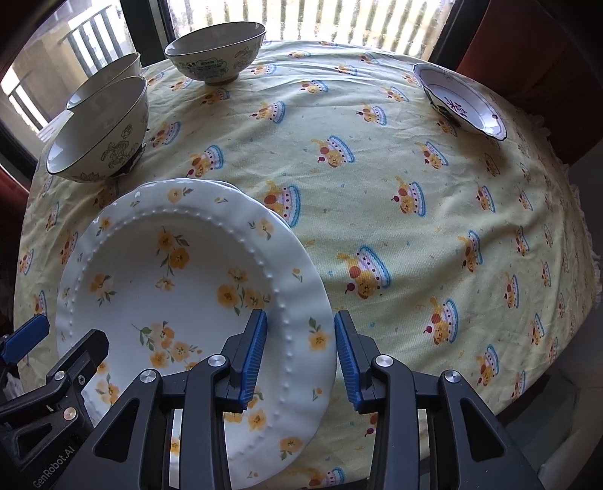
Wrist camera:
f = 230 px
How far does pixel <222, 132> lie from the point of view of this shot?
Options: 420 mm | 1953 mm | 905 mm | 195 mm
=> 195 mm
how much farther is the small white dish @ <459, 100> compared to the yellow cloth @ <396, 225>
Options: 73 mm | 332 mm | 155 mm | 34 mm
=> 73 mm
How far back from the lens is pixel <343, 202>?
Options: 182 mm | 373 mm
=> 182 mm
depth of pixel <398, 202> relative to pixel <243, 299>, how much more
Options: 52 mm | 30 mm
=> 52 mm
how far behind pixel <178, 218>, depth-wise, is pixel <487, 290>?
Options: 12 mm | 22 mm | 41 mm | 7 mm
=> 41 mm
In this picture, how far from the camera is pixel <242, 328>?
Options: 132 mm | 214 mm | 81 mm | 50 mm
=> 132 mm
